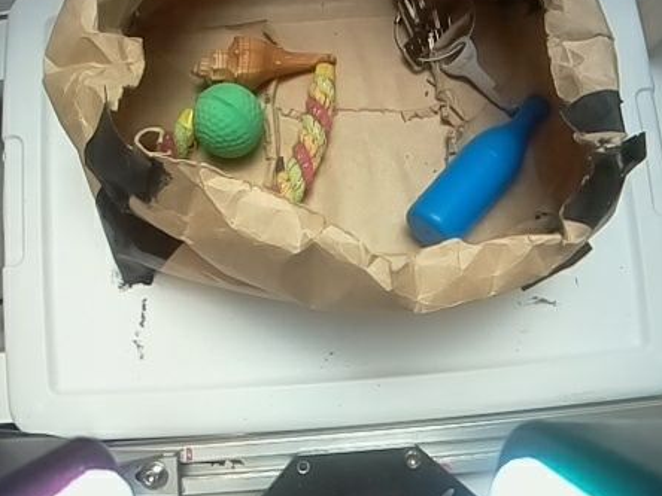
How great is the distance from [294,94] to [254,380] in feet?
0.577

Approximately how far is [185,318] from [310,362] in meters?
0.081

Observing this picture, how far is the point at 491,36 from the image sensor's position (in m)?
0.316

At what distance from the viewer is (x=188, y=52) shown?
307mm

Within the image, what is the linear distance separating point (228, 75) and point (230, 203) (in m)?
0.132

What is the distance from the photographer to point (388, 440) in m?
0.288

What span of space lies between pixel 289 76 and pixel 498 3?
13.9 centimetres

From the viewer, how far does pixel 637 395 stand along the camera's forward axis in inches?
11.95

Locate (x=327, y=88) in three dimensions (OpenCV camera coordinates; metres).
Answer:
(-0.002, -0.096, 0.305)

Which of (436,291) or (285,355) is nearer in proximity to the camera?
(436,291)

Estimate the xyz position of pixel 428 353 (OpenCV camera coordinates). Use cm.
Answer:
(5.9, 6.4, 29.8)

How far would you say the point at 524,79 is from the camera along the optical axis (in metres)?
0.308

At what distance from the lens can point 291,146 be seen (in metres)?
0.301

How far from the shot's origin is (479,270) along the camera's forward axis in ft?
0.664

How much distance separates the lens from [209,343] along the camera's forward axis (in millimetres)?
291

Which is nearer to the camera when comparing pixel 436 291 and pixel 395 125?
pixel 436 291

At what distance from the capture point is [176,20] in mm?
309

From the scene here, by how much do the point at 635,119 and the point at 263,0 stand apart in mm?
252

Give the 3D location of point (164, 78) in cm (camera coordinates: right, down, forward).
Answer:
(-10.1, -10.5, 30.1)

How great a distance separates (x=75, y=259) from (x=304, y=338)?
151 millimetres
